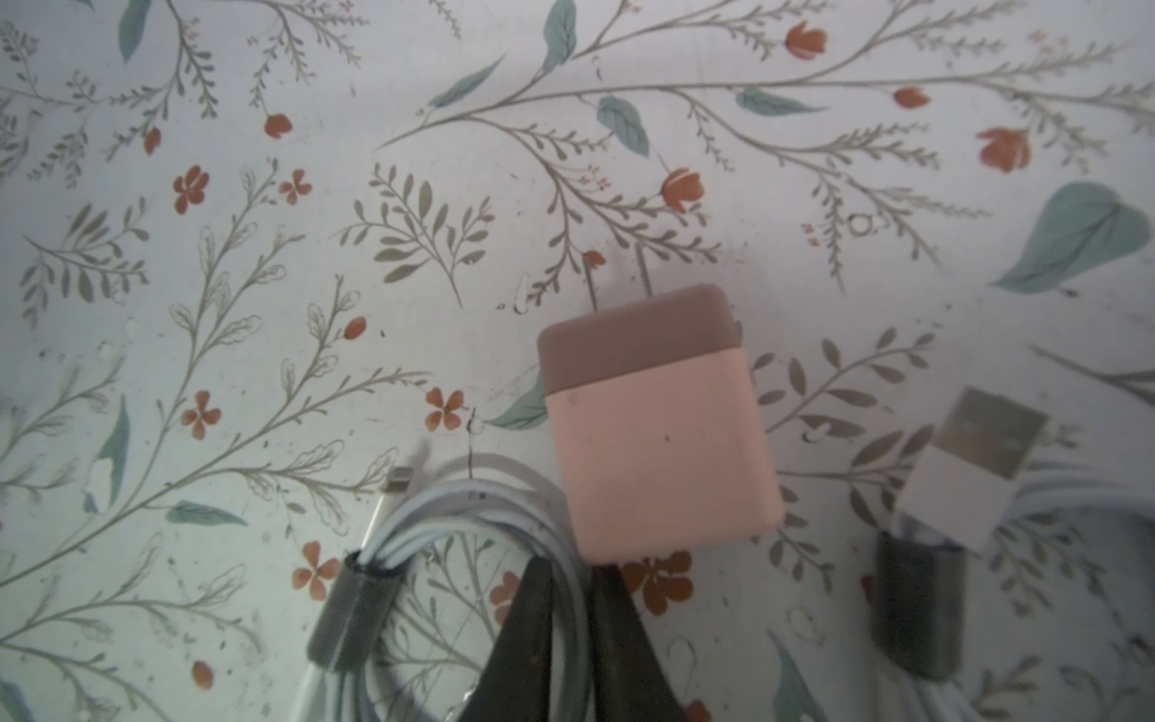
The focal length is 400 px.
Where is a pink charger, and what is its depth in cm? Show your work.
Position in the image: (651, 404)
Endpoints: (556, 452), (755, 403)
Size in the image = sqrt((755 - 556)^2 + (452 - 403)^2) = 205 px
Real size ≈ 4.0 cm
Depth = focal length * real size / size in the image = 400 * 4.0 / 205 = 7.8 cm
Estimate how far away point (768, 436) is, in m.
0.10
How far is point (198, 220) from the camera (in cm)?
14.4
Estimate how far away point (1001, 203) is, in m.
0.10
